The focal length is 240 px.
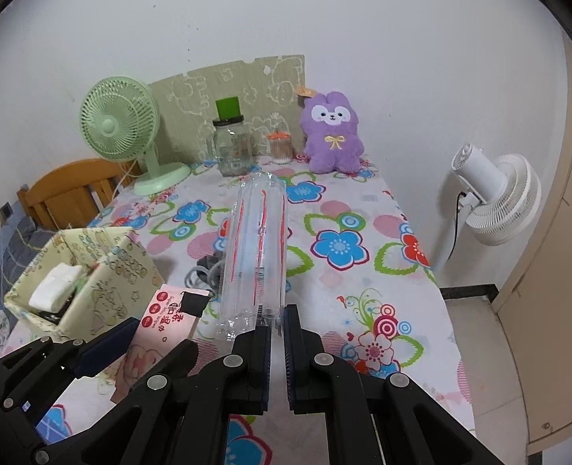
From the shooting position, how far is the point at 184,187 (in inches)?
21.56

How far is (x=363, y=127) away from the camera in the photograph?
23.72 inches

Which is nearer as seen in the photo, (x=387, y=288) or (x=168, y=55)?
(x=387, y=288)

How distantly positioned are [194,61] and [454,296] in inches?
58.30

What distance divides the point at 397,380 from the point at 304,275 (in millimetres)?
234

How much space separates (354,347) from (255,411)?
0.584 ft

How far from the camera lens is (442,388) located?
6.29 inches

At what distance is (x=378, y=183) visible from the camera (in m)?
0.485

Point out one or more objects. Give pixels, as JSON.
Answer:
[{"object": "white fan", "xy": [494, 194]}, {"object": "cream cabinet door", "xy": [553, 257]}]

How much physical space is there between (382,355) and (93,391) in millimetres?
320

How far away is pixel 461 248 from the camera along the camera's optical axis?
2.735 ft

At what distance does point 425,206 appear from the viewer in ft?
2.386

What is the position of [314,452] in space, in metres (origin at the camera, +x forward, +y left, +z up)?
(0.134, -0.026, -0.175)

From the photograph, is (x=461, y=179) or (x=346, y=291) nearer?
(x=346, y=291)

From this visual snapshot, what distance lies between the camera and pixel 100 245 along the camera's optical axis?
0.258 m

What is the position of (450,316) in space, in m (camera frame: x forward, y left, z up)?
(0.973, -0.847, -0.407)

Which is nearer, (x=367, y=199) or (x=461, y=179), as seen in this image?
(x=367, y=199)

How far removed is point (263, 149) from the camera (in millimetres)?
666
